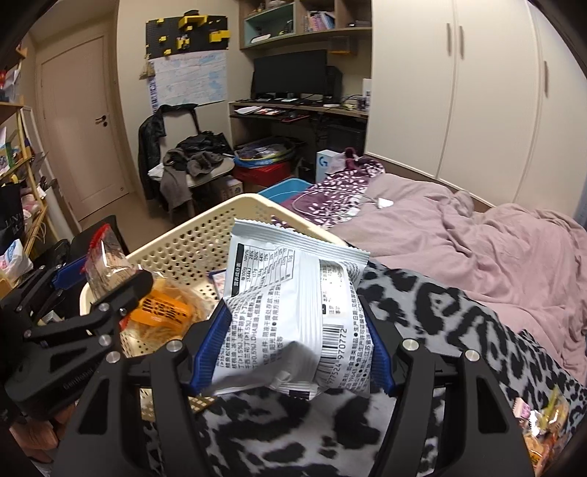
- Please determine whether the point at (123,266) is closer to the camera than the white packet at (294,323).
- nope
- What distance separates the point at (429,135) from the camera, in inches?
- ~34.9in
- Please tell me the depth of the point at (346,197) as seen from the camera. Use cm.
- ~94.8cm
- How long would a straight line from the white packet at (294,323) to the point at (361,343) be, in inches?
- ~1.2in
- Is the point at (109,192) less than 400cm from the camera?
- yep
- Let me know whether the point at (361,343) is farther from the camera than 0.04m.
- yep
